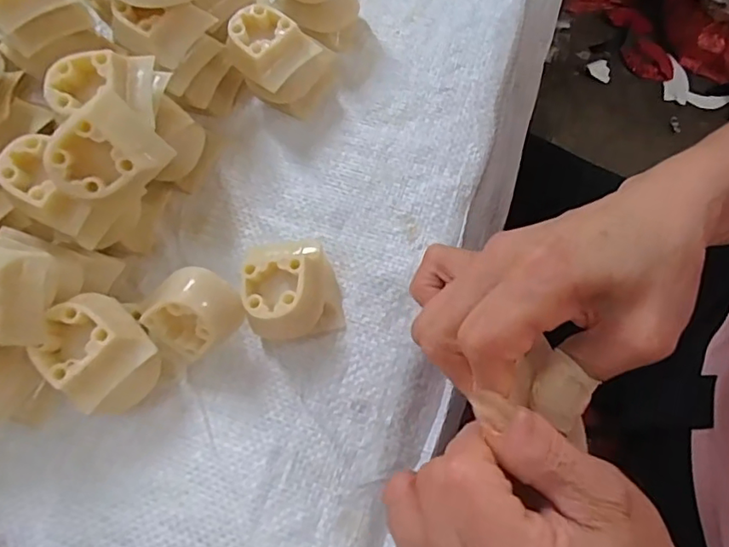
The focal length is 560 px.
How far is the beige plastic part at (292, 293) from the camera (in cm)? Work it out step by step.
Edges: (241, 293), (341, 293)
True span ≈ 4.8 cm
Span in the image = 341 − 241 = 100 px
Distance = focal length × true span ÷ span in the image = 560 × 4.8 ÷ 100 = 26.9 cm
